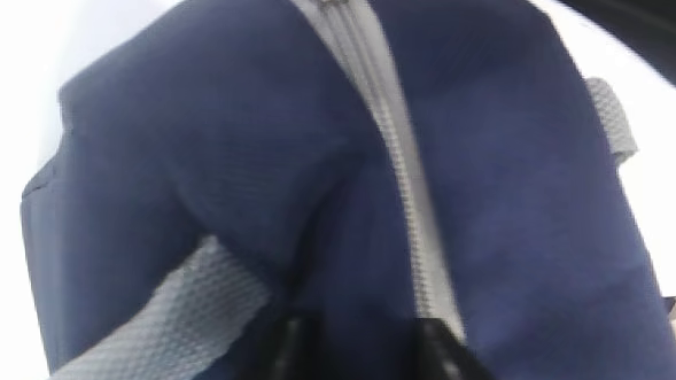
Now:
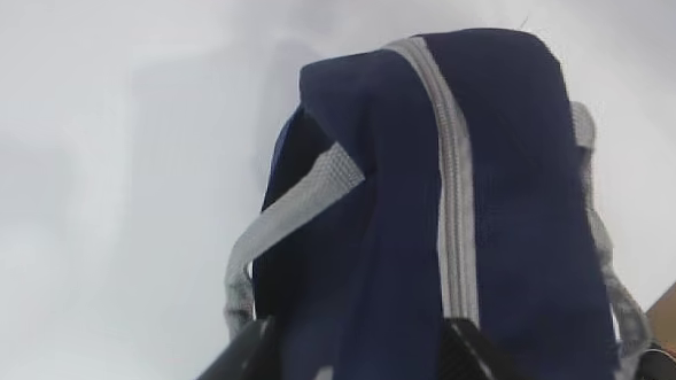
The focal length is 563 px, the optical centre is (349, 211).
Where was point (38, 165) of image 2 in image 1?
out of view
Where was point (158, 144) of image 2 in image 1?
out of view
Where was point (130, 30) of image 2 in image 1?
out of view
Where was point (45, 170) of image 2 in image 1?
out of view
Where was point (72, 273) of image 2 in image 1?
out of view
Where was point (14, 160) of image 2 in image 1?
out of view
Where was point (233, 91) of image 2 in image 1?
out of view
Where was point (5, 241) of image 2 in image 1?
out of view
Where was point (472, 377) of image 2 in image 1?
on the gripper
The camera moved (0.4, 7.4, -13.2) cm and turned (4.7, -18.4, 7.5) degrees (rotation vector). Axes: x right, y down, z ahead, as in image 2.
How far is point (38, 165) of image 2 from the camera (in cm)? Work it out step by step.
Match in image 1: out of view, so can't triangulate
Estimated depth ~ 45.8 cm
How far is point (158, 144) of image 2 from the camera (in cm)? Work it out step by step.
Match in image 1: out of view, so can't triangulate
Estimated depth ~ 45.9 cm
